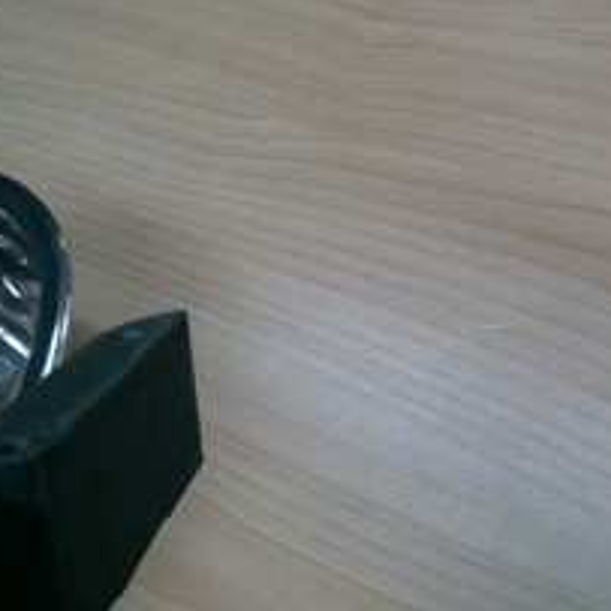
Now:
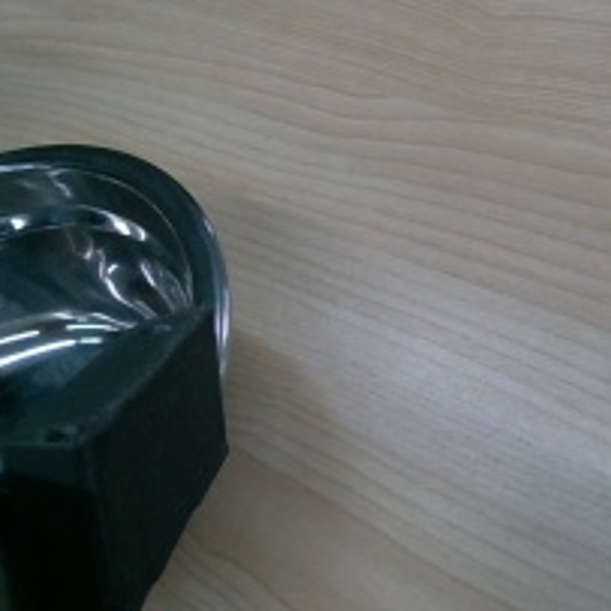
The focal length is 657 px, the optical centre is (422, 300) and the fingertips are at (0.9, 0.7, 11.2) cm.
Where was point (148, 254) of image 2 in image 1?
[13, 265]
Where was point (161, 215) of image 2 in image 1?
[20, 229]
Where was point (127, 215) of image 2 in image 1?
out of view
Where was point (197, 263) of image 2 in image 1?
[46, 274]
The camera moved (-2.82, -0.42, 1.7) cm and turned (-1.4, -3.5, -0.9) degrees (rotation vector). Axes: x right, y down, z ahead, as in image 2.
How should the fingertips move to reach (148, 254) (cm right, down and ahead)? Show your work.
Match in image 1: (13, 265)
Lens distortion: small
With the camera's turn undone = (13, 265) rotated by (1.4, 3.5, 0.9) degrees = (67, 244)
Disparity in x = 67 − 148 = -81 px
Pixels from centre = 67 − 422 = -355 px
Depth = (focal length × move right − pixels from centre × move ahead) ÷ disparity = (657 × (-2.82) − (-355) × 1.7) ÷ (-81) = (-1852.74 − (-603.5)) ÷ (-81) = -1249.24 ÷ (-81) = 15.4 cm
Right of the camera = (x − centre x) × depth ÷ focal length = (148 − 422) × 15.4 ÷ 657 = -6.4 cm
Down from the camera = (y − centre y) × depth ÷ focal length = (254 − 300) × 15.4 ÷ 657 = -1.1 cm
Offset = (right, down, depth) − fingertips = (-6.4, -1.1, 15.4) − (0.9, 0.7, 11.2) = (-7.3, -1.8, 4.2) cm
Would closing now pinch that exact spot? no
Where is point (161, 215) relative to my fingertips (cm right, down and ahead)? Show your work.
Match in image 1: (20, 229)
Lens distortion: small
With the camera's turn undone = (20, 229) rotated by (1.4, 3.5, 0.9) degrees = (73, 210)
Disparity in x = 73 − 161 = -88 px
Pixels from centre = 73 − 422 = -349 px
Depth = (focal length × move right − pixels from centre × move ahead) ÷ disparity = (657 × (-2.82) − (-349) × 1.7) ÷ (-88) = (-1852.74 − (-593.3)) ÷ (-88) = -1259.44 ÷ (-88) = 14.3 cm
Right of the camera = (x − centre x) × depth ÷ focal length = (161 − 422) × 14.3 ÷ 657 = -5.7 cm
Down from the camera = (y − centre y) × depth ÷ focal length = (215 − 300) × 14.3 ÷ 657 = -1.9 cm
Offset = (right, down, depth) − fingertips = (-5.7, -1.9, 14.3) − (0.9, 0.7, 11.2) = (-6.6, -2.6, 3.1) cm
Would closing now pinch that exact spot? no
